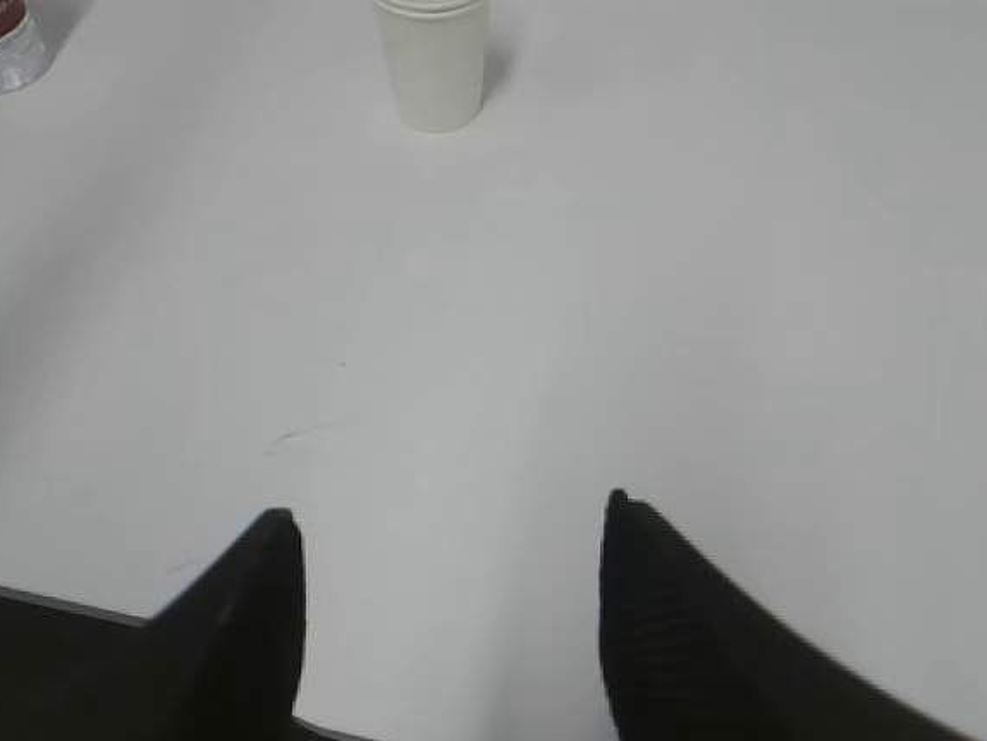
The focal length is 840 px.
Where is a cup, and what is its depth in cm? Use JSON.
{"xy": [434, 38], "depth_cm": 46.5}
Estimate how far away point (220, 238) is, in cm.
47.0
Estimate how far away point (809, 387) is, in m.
0.402
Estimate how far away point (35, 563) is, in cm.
36.2
